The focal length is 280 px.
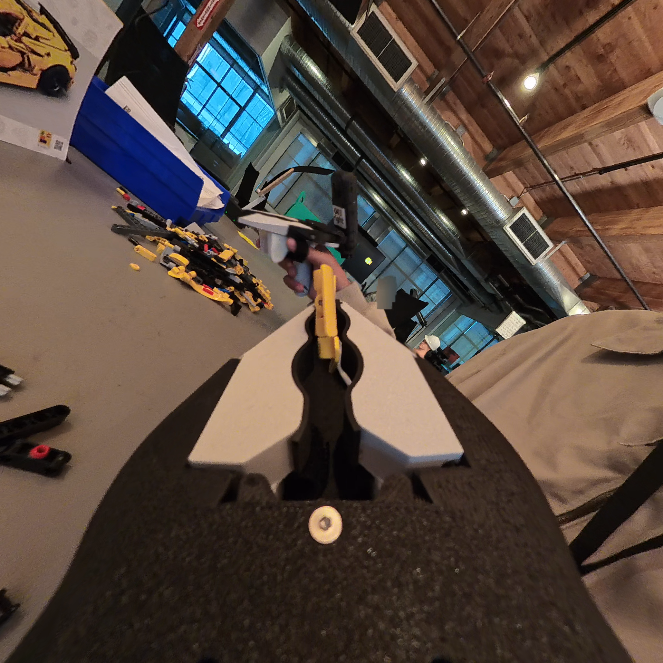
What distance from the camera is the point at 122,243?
33.1cm

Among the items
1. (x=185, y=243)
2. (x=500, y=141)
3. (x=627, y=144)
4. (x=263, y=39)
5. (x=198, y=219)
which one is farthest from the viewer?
(x=263, y=39)

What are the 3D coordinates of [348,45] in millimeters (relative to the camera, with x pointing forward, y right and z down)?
(2928, 176, -3012)

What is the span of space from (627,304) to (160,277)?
206.31 inches

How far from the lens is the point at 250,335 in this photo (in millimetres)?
394

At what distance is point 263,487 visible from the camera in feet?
0.191

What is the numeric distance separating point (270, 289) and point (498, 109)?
406.0 centimetres

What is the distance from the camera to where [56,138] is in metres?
0.368

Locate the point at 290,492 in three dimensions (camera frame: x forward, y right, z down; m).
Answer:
(0.211, -0.031, 0.122)

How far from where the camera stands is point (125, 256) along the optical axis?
1.032 ft

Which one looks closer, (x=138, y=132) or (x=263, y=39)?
(x=138, y=132)

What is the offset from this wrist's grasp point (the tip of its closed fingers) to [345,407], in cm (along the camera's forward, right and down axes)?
(-7.5, 0.4, 3.5)

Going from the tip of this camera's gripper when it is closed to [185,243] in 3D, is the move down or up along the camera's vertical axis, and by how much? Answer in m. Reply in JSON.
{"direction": "up", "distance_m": 0.117}

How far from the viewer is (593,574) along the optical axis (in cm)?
18.3

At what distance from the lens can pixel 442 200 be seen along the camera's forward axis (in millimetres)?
4914

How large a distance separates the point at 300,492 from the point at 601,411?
0.899 feet

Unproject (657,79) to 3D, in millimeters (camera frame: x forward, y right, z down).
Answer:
(2006, 2352, -1814)

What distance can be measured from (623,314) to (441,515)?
1.330 ft

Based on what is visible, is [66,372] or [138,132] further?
[138,132]

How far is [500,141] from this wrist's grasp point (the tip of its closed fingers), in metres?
4.689

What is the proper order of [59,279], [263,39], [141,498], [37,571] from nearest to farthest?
[141,498], [37,571], [59,279], [263,39]

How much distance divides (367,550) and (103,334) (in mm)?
242

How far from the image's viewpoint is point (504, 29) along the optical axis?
251.5 cm

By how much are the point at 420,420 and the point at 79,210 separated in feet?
1.415

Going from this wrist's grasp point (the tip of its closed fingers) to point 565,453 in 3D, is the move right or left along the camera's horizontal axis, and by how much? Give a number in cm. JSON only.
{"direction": "right", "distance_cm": 20.5}

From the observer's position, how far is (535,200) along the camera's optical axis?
3.852 metres
